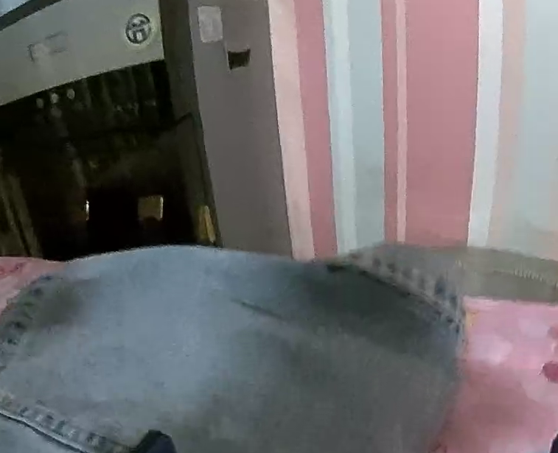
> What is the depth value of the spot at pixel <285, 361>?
Roughly 17.0 centimeters.
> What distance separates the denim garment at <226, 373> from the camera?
Roughly 16.6 centimeters.
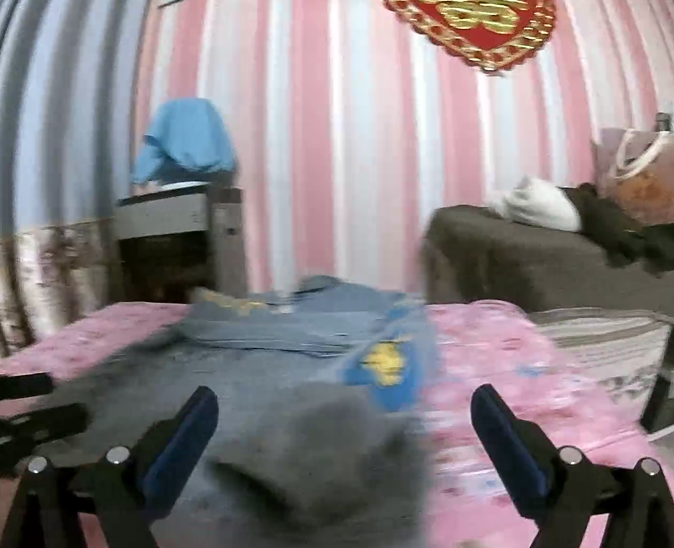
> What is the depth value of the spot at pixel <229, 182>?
Roughly 111.1 centimeters.
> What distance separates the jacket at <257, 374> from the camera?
Roughly 39.8 centimeters.
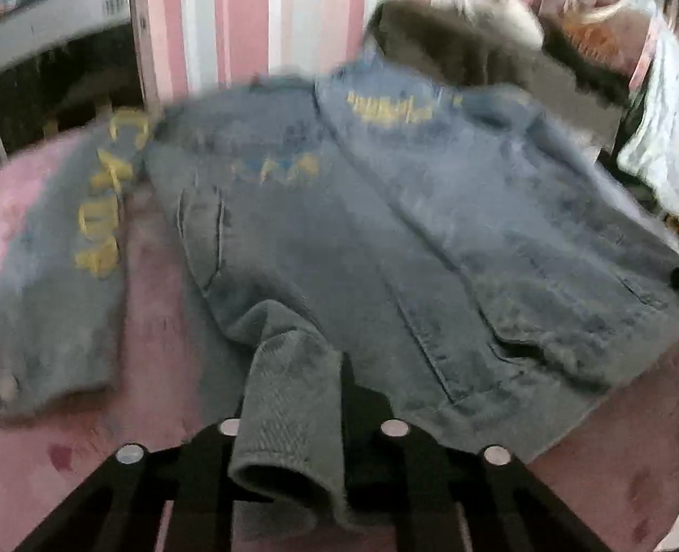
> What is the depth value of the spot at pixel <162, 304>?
Roughly 19.0 centimeters.
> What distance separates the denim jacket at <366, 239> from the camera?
Roughly 23.2 centimeters.
